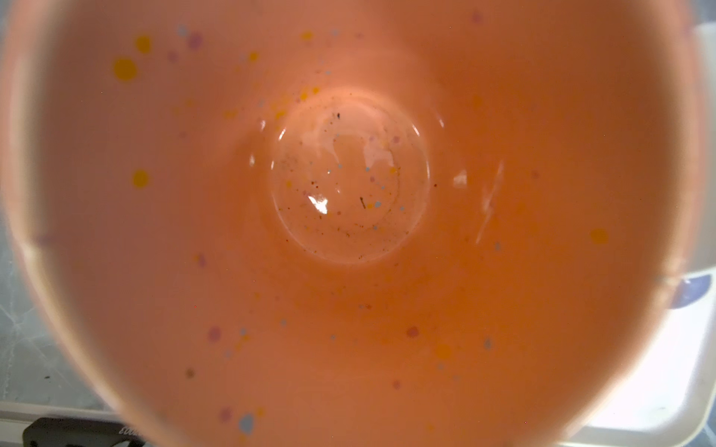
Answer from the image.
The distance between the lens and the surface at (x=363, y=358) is 8.4 centimetres.
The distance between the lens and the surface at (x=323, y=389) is 7.3 centimetres.
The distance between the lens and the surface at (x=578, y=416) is 5.4 centimetres.
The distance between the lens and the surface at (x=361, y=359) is 8.3 centimetres.
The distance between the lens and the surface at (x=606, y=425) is 20.9 centimetres.
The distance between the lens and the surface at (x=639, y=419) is 20.7 centimetres.
